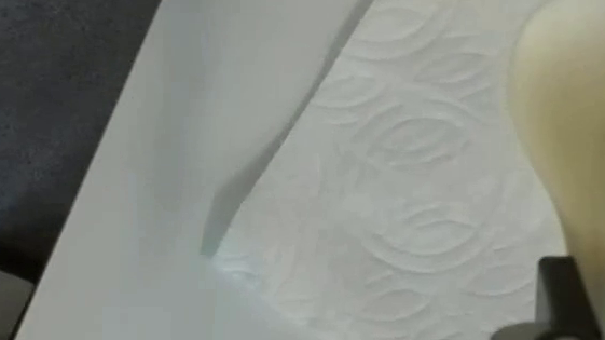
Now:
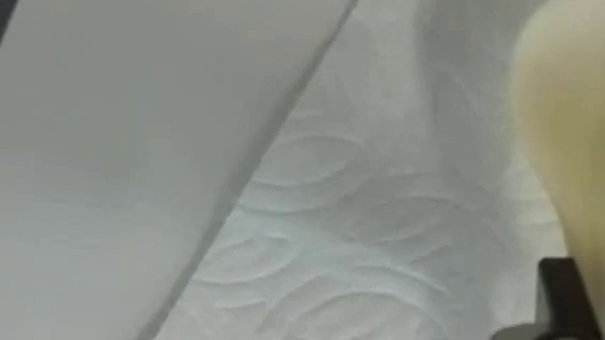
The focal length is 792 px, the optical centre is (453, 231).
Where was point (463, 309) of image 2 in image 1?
[495, 131]
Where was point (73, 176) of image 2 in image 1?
[233, 30]
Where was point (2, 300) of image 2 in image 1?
[184, 112]
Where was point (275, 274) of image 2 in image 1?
[366, 102]
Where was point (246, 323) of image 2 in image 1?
[345, 134]
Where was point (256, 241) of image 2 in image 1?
[354, 78]
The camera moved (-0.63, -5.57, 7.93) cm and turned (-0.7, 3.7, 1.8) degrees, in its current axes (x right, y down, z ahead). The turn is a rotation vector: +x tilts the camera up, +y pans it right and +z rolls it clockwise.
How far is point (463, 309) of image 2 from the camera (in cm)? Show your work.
Match in image 1: (495, 131)
Lens distortion: small
With the camera's turn undone = (495, 131) rotated by (0.7, -3.7, -1.8) degrees = (441, 121)
Shift in y = 121 − 309 = -188 px
Pixels from centre = 121 − 231 = -110 px
Depth = (focal length × move down − pixels from centre × move ahead) / shift = (792 × (-5.57) − (-110) × 7.93) / (-188) = (-4411.44 − (-872.3)) / (-188) = -3539.14 / (-188) = 18.8 cm
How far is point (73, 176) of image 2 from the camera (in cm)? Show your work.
Match in image 1: (233, 30)
Lens distortion: small
With the camera's turn undone = (233, 30) rotated by (0.7, -3.7, -1.8) degrees = (169, 23)
Shift in y = 23 − 176 = -153 px
Pixels from centre = 23 − 231 = -208 px
Depth = (focal length × move down − pixels from centre × move ahead) / shift = (792 × (-5.57) − (-208) × 7.93) / (-153) = (-4411.44 − (-1649.44)) / (-153) = -2762 / (-153) = 18.1 cm
